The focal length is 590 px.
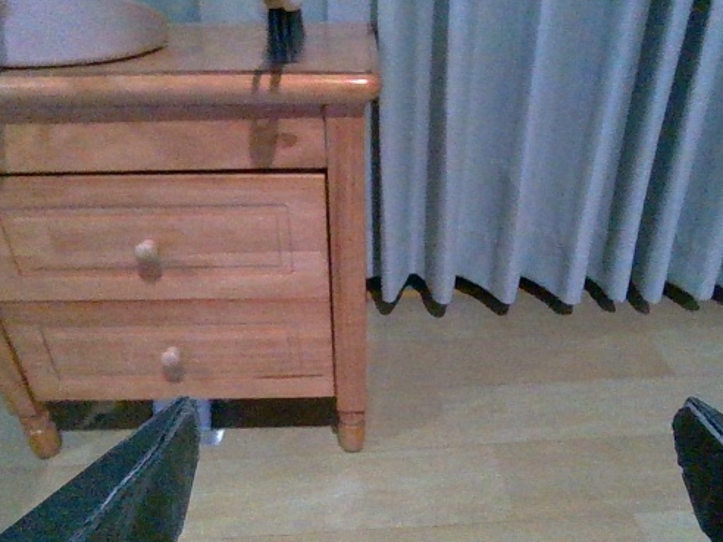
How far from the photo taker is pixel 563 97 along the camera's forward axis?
86.8cm

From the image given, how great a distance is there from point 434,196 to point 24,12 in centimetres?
57.5

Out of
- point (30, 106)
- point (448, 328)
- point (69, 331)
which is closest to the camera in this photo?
point (30, 106)

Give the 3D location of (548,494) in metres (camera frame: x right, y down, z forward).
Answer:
(0.248, 0.296, 0.755)

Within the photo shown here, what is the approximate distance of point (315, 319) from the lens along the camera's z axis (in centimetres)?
68.7

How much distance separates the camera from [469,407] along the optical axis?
896 millimetres

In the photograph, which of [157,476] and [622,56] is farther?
[622,56]

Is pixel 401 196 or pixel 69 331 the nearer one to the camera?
pixel 69 331

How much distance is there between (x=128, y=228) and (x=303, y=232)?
0.183 meters

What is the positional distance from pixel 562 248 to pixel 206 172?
592 millimetres

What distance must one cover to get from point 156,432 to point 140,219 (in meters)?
0.572

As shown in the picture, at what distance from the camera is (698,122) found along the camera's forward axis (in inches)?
33.31

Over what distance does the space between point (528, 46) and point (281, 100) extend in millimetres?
454

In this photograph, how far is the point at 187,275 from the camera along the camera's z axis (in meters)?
0.653

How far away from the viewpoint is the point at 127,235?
62.9 centimetres

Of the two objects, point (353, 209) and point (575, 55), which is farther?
point (575, 55)

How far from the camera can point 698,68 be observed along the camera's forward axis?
819 millimetres

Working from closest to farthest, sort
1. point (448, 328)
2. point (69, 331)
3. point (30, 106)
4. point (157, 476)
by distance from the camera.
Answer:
point (157, 476) → point (30, 106) → point (69, 331) → point (448, 328)

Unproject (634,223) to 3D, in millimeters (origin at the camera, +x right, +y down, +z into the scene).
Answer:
(436, -75, 919)

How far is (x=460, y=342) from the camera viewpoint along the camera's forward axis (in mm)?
1029

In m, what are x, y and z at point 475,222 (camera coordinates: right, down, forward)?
(0.189, -0.080, 0.968)

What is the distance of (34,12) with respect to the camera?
550mm
